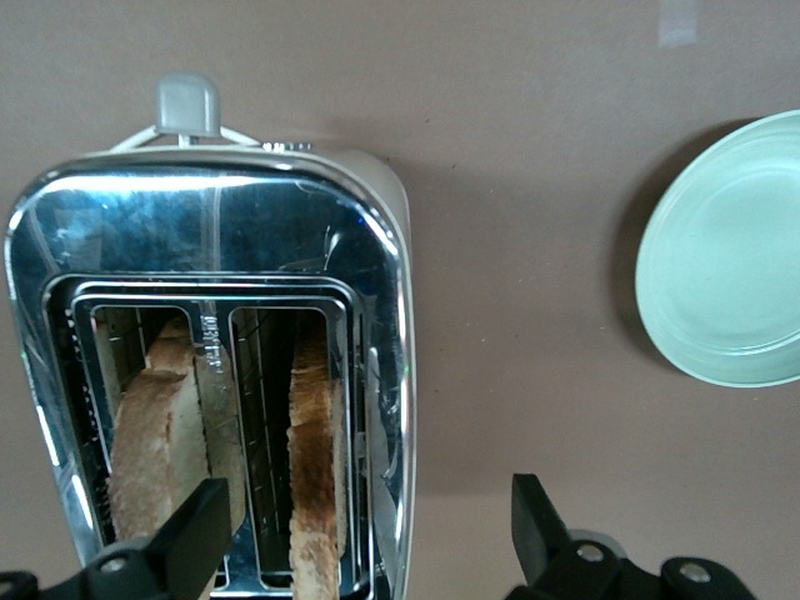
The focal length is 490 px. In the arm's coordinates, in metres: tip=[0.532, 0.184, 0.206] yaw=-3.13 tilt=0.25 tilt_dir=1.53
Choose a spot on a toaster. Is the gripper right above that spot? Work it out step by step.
Toaster: pixel (220, 230)
Spot straight below the gripper: (379, 430)
Gap right in the image ~ -0.051 m
Gap up in the image ~ 0.084 m
Image right, in the arm's axes = (cos(yaw), sin(yaw)) = (cos(-3.13), sin(-3.13)) = (-1.000, -0.012)
Image up, in the arm's axes = (-sin(yaw), cos(yaw)) = (0.012, -1.000)
Move = gap right * image right + gap up * image up = -0.051 * (-1.000, -0.012) + 0.084 * (0.012, -1.000) = (0.052, -0.083) m
Goal = tip + move = (0.532, 0.184) + (0.052, -0.083) = (0.584, 0.101) m
Distance to move = sqrt(0.052**2 + (-0.083)**2) = 0.098 m
Lined up (within 0.02 m)? 0.098 >= 0.02, so no
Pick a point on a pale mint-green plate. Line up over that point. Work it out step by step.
Pale mint-green plate: pixel (718, 268)
Spot straight below the gripper: (379, 430)
Gap right in the image ~ 0.240 m
Gap up in the image ~ 0.017 m
Image right, in the arm's axes = (cos(yaw), sin(yaw)) = (cos(-3.13), sin(-3.13)) = (-1.000, -0.012)
Image up, in the arm's axes = (-sin(yaw), cos(yaw)) = (0.012, -1.000)
Move = gap right * image right + gap up * image up = 0.240 * (-1.000, -0.012) + 0.017 * (0.012, -1.000) = (-0.240, -0.020) m
Goal = tip + move = (0.532, 0.184) + (-0.240, -0.020) = (0.292, 0.164) m
Distance to move = sqrt((-0.240)**2 + (-0.020)**2) = 0.241 m
Lined up before the move (within 0.02 m)? 0.241 >= 0.02, so no
